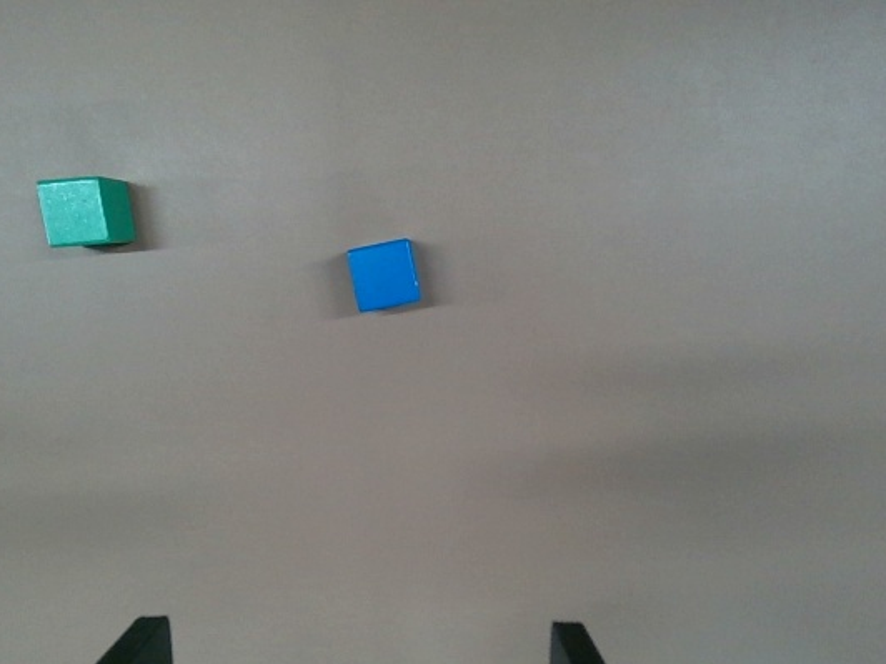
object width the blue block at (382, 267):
2 inches
